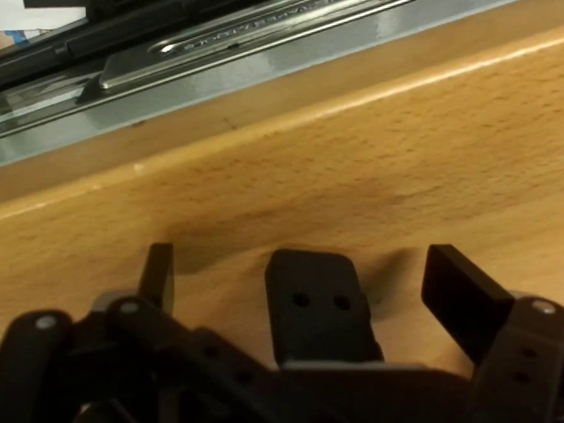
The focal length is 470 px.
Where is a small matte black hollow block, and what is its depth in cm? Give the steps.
Position in the image: (316, 299)
Edges: (269, 310), (367, 301)
Size in the image = sqrt((367 - 269)^2 + (310 - 301)^2) = 98 px
Actual size ≈ 3.3 cm
Distance from the camera = focal length * actual size / size in the image = 470 * 3.3 / 98 = 15.8 cm
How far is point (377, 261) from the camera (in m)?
0.173
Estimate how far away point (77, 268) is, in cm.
16.6
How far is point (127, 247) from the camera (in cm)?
16.3
